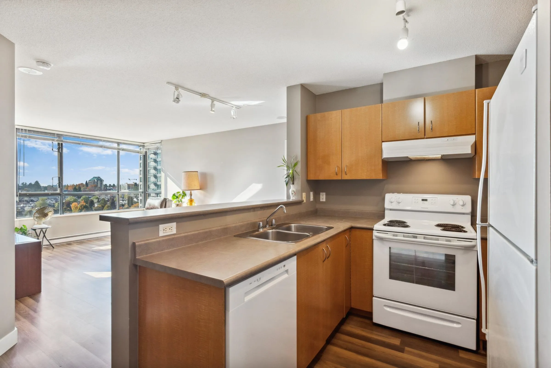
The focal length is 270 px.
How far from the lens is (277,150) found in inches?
206

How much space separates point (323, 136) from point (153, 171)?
19.3ft

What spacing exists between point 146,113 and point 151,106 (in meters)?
0.45

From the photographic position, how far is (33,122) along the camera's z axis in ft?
16.0

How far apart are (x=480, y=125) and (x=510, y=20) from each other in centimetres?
76

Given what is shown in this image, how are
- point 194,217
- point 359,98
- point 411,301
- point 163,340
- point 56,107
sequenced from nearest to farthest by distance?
point 163,340, point 194,217, point 411,301, point 359,98, point 56,107

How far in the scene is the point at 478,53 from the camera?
2.41 m

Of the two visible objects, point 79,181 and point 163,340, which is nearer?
point 163,340

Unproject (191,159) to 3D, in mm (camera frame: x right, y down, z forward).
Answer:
(-2090, -606, 6617)

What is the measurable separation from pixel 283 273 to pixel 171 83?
2.65 m

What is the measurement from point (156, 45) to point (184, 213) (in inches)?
61.2

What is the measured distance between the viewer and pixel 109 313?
105 inches

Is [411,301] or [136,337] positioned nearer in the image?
[136,337]

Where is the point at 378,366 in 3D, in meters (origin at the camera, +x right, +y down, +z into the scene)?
(0.72, 1.28, 1.87)

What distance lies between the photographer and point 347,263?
251 cm

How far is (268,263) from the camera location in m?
1.38

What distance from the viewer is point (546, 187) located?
2.38 ft

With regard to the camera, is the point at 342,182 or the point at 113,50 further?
the point at 342,182

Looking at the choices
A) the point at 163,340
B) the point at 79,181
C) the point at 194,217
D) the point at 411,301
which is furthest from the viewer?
the point at 79,181

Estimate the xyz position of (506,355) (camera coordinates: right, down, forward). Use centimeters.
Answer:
(95, 70, 110)

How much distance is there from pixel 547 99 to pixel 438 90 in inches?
86.2

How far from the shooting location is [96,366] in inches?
74.9

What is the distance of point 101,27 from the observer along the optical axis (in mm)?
2014
